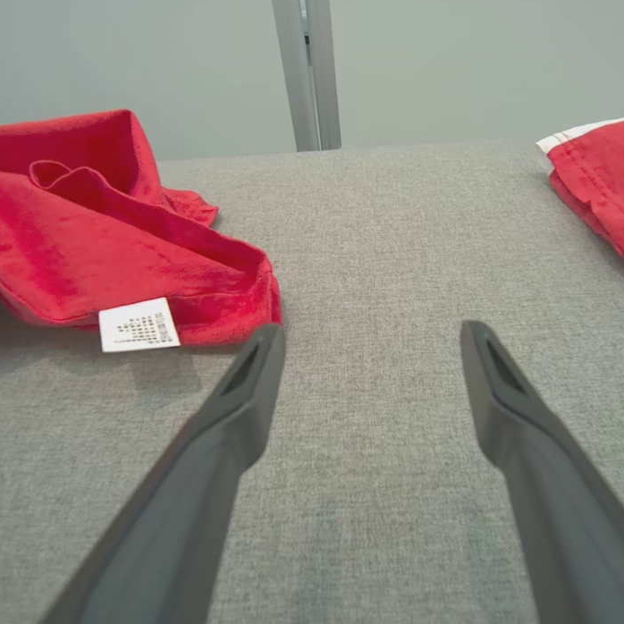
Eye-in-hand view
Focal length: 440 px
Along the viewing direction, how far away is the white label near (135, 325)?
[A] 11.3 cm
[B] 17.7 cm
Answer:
B
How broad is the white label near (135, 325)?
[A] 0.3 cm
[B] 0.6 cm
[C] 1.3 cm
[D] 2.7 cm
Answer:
D
